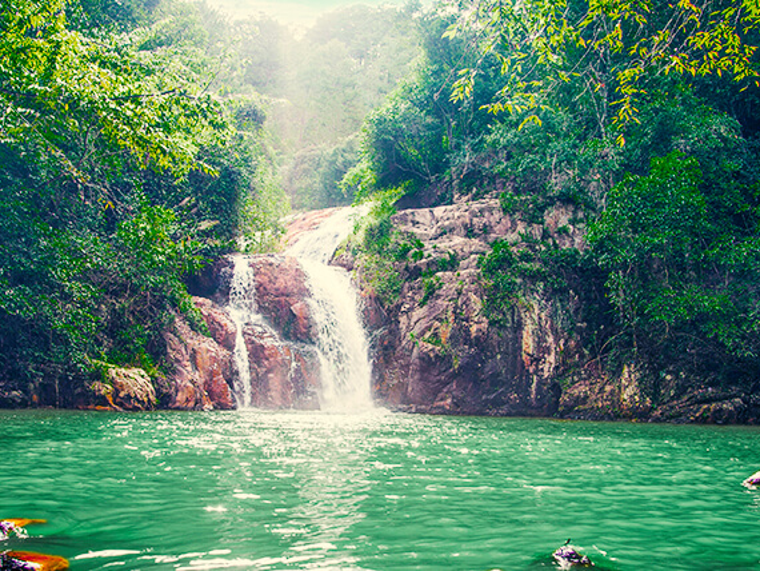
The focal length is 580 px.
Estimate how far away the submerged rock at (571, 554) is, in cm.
389.3
